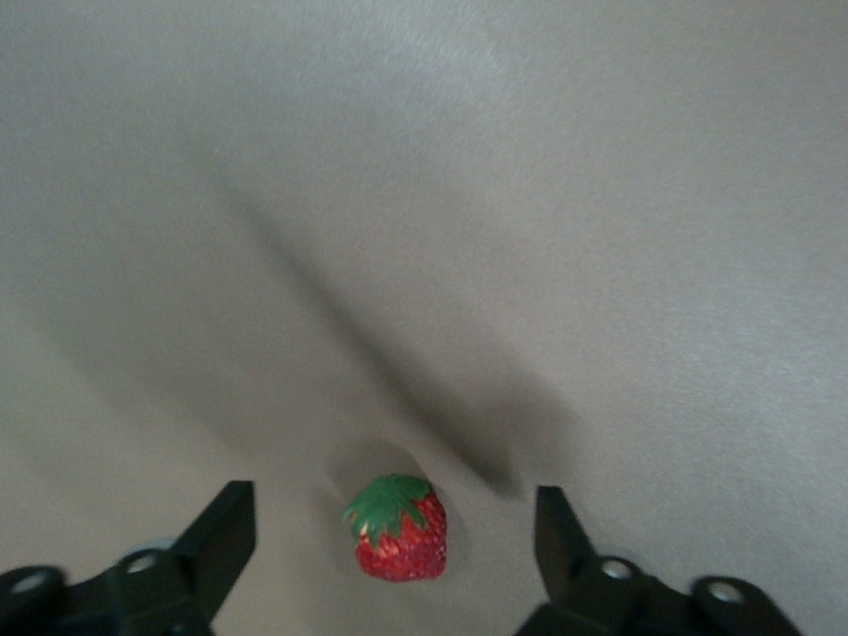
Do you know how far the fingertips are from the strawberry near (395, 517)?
Approximately 6 mm
